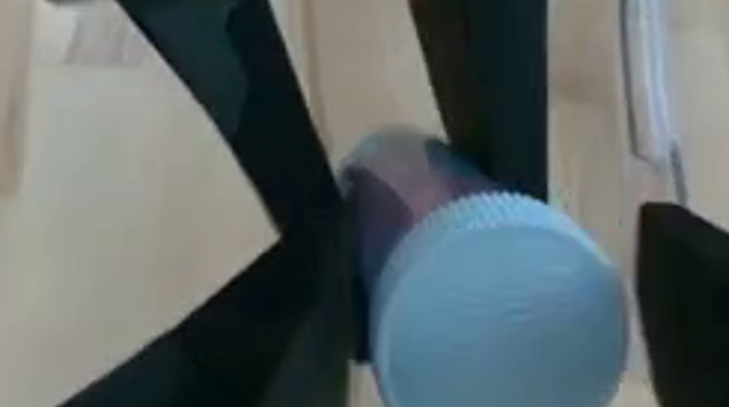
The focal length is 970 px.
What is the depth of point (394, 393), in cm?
9.5
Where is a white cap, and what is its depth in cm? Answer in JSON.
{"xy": [498, 295], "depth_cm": 9.5}
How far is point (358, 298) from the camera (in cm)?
10.2
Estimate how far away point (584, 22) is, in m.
0.386
